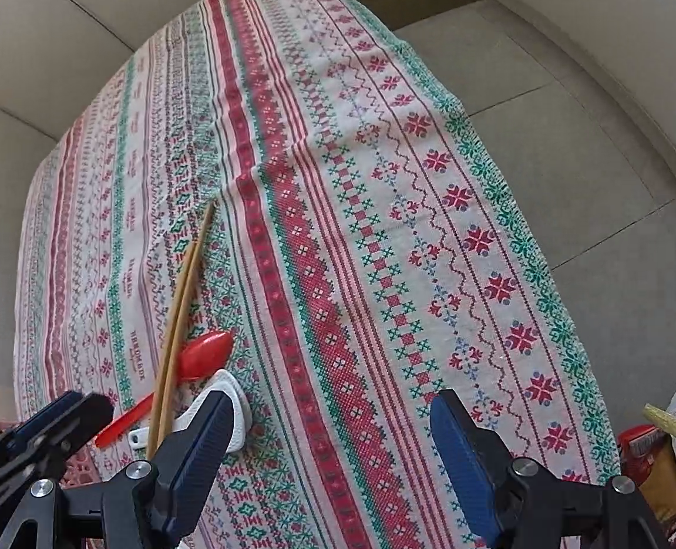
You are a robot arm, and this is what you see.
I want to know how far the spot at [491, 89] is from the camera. Close to 56.0 centimeters.
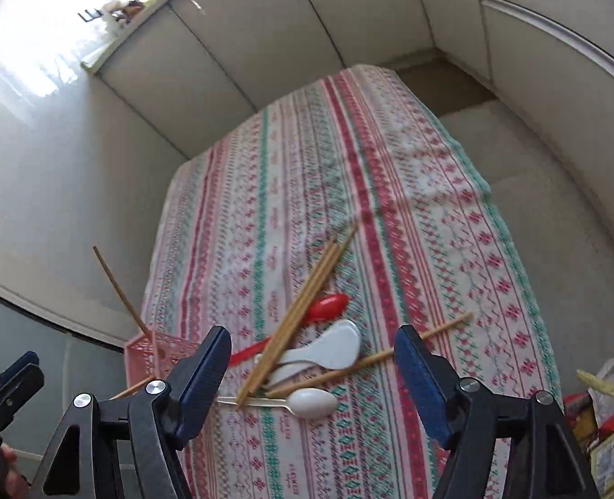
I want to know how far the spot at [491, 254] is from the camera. Close to 24.7 centimeters.
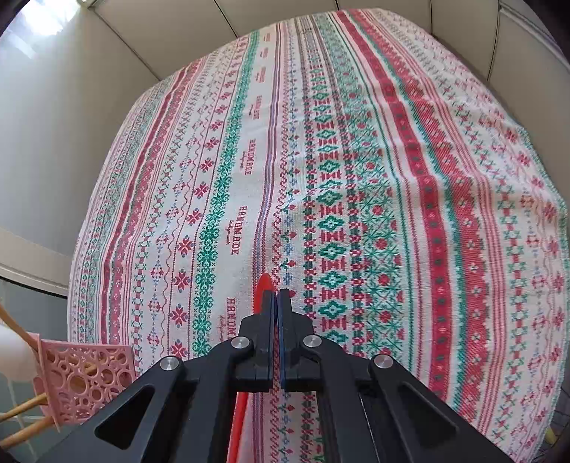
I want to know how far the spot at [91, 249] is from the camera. Close to 23.3 centimeters.
